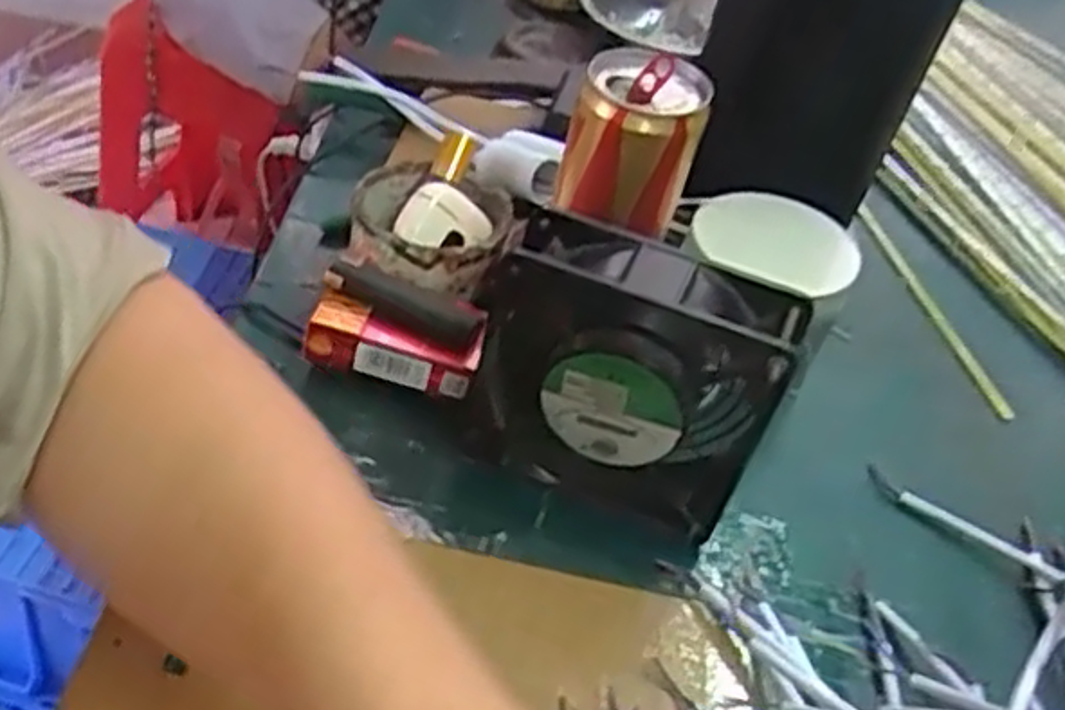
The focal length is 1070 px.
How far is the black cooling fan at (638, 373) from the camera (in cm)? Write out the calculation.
Edges: (482, 292), (777, 412)
Actual size ≈ 13.9 cm
Apparent size = √((777 - 482)² + (412 - 292)²) = 318 px
Distance from the camera = focal length · actual size / apparent size = 1070 · 13.9 / 318 = 46.8 cm
